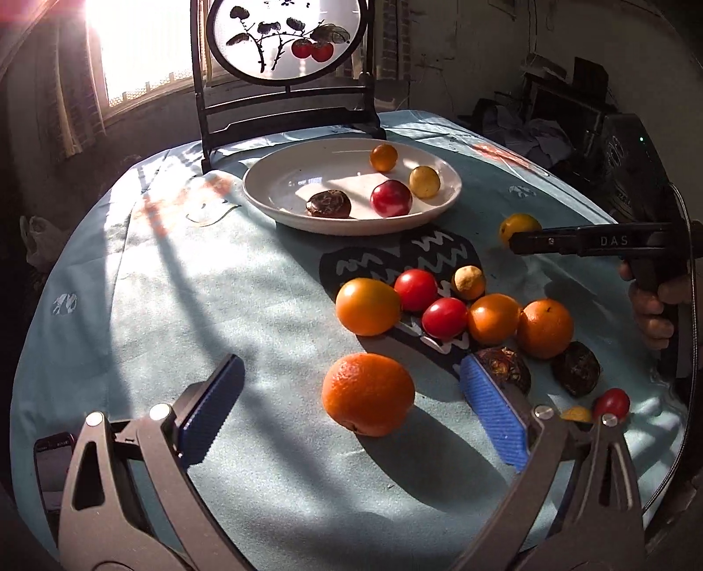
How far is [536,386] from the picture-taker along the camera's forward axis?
0.470 ft

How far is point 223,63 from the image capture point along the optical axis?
34.9cm

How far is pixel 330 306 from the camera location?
199 mm

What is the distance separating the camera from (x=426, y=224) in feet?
0.873

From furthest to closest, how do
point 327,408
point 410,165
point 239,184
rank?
point 410,165, point 239,184, point 327,408

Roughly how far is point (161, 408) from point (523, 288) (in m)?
0.265

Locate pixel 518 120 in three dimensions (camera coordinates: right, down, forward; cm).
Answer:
(83.7, -79.3, 99.0)

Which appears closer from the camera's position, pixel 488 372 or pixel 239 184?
pixel 488 372

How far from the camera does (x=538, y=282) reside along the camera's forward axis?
21.5 cm

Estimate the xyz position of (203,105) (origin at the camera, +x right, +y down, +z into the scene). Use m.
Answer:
(-0.274, -0.321, 0.369)

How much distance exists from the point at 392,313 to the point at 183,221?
0.266 metres

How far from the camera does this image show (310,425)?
13.5 cm

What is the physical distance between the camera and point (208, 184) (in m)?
0.344

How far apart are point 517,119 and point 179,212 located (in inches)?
56.87

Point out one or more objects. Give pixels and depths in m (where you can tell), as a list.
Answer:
- teal cloth [175, 286]: 0.202 m
- rough orange [367, 393]: 0.111 m
- black-framed painted screen [286, 39]
- phone [52, 457]

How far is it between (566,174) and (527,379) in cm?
107.7

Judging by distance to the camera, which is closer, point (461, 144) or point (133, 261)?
point (133, 261)

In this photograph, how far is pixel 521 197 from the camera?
1.021 feet
